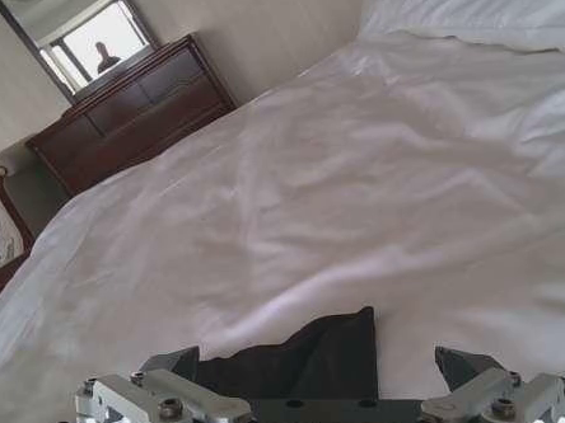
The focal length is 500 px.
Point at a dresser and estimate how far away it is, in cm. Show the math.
Position in the image: (168, 95)
Edges: (48, 167), (210, 70)
Size in pixels = sqrt((210 - 48)**2 + (167 - 70)**2) = 189 px
Physical size ~ 112.6 cm
Depth = focal length * physical size / size in pixels = 500 * 112.6 / 189 = 297.9 cm
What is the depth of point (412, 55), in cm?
91.6
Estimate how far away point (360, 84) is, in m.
0.952
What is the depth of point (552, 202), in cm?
38.8
